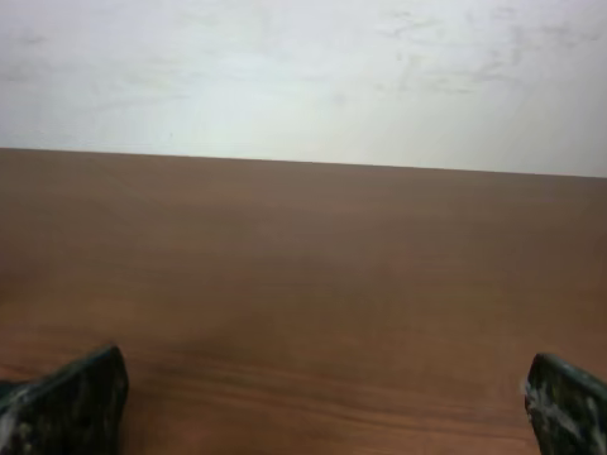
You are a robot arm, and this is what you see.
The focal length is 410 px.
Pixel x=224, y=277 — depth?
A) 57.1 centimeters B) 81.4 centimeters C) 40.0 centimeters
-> C
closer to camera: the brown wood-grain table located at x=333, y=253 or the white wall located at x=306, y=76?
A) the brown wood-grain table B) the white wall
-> A
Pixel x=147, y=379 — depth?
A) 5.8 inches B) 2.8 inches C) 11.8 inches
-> C
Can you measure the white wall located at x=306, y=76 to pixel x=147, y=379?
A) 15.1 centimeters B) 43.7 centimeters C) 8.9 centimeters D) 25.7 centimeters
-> B
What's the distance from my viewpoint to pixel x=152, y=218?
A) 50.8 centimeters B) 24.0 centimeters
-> A
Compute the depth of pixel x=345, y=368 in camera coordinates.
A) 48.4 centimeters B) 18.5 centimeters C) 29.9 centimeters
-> C
